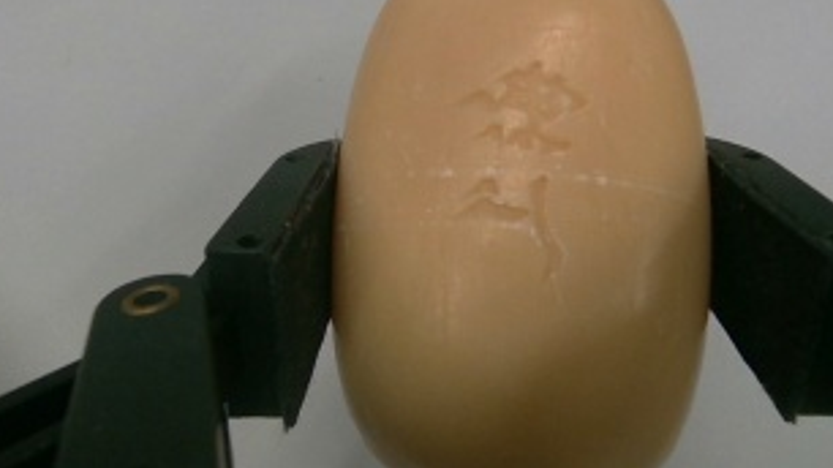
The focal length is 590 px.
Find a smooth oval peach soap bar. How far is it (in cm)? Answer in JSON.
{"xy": [521, 210], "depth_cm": 7.4}
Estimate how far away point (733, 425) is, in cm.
14.4
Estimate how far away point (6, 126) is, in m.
0.175
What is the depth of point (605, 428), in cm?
7.2
